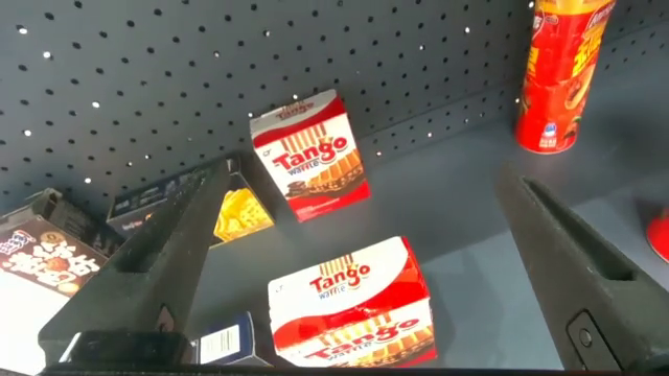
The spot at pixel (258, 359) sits 24.6cm from the camera.
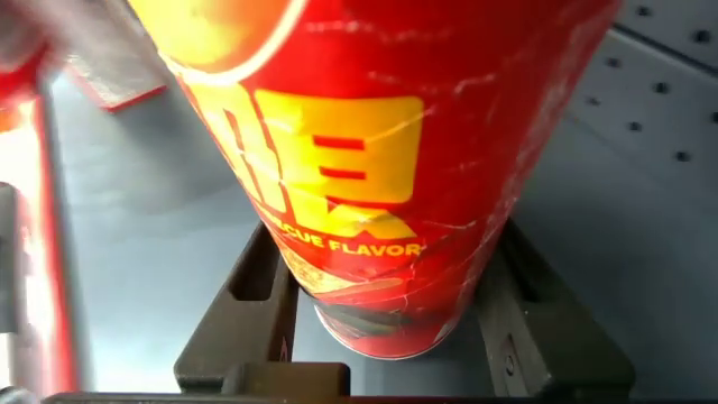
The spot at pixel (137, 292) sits 20.1cm from the camera.
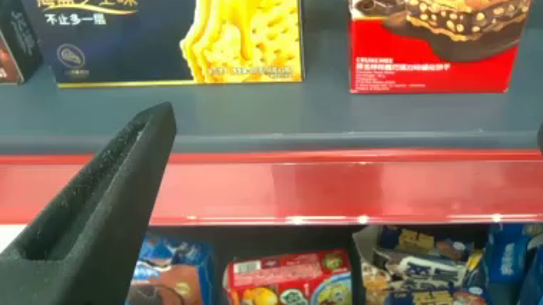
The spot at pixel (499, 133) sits 24.7cm from the camera.
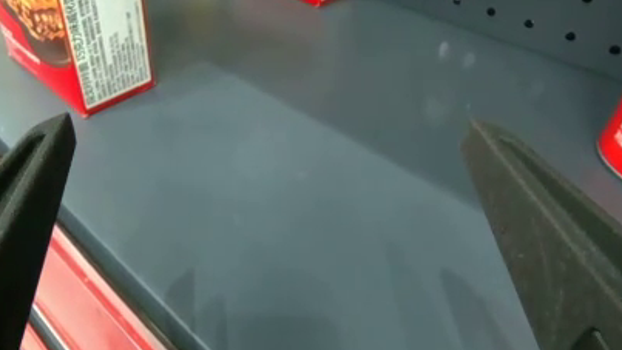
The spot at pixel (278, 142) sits 28.7cm from the camera.
